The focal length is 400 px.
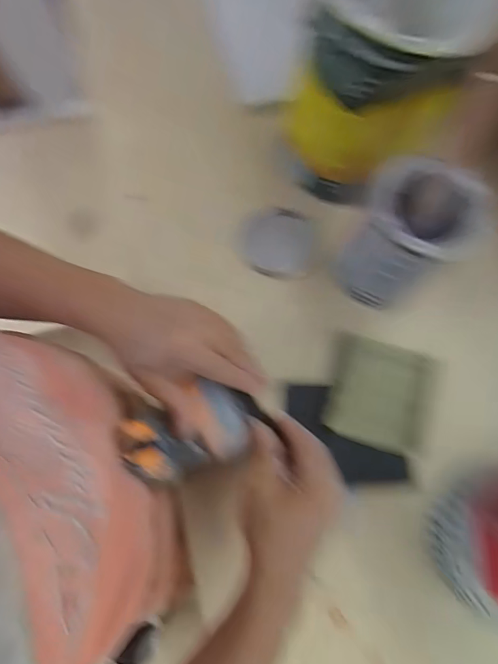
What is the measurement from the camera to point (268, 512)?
11.09 inches

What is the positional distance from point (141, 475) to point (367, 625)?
28.0 cm

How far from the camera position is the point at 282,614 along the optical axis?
26.7cm

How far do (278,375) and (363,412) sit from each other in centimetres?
10.1

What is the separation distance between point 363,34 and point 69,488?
40.7 centimetres

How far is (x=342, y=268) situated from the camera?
0.483 metres

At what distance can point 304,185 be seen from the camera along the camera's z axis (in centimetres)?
53.3

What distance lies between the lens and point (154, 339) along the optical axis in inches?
12.07

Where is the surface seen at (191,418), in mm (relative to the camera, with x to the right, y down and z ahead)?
(-50, 76, 335)

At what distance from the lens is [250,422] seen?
1.104ft

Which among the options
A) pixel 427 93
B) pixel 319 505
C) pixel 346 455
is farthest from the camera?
pixel 346 455

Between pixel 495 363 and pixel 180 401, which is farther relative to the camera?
pixel 495 363

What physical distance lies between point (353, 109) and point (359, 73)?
0.109 ft

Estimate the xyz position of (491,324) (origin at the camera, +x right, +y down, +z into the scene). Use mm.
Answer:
(266, -3, 467)

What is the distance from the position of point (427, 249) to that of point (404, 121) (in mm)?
130

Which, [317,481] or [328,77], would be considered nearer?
[317,481]

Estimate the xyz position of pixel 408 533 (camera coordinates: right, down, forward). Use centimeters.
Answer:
(16.4, 21.2, 41.3)

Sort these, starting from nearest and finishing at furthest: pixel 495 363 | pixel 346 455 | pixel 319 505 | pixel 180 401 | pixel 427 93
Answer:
1. pixel 319 505
2. pixel 180 401
3. pixel 427 93
4. pixel 346 455
5. pixel 495 363

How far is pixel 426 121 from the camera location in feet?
1.329

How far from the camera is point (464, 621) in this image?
393 millimetres

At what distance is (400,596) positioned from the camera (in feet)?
1.315

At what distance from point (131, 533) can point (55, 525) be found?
0.120 meters

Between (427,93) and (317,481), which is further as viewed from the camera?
(427,93)
